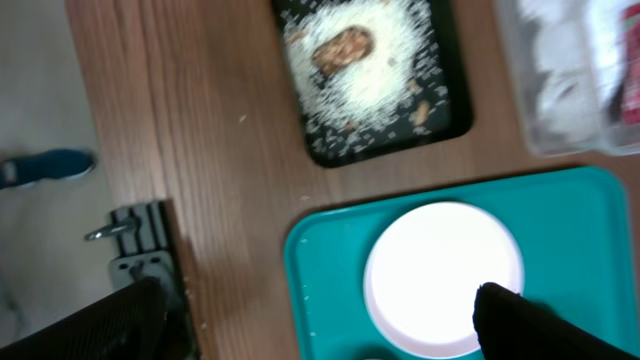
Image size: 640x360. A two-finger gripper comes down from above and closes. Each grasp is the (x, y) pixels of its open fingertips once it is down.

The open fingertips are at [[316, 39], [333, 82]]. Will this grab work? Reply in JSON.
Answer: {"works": true}

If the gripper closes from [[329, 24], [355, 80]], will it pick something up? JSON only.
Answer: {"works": true}

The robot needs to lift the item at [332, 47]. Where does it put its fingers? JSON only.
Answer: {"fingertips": [[333, 28], [355, 74]]}

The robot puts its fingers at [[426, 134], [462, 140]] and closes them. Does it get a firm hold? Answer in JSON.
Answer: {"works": false, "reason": "slips"}

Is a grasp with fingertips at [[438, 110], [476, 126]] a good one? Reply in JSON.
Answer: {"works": true}

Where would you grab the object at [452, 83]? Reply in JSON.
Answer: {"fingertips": [[436, 105], [479, 121]]}

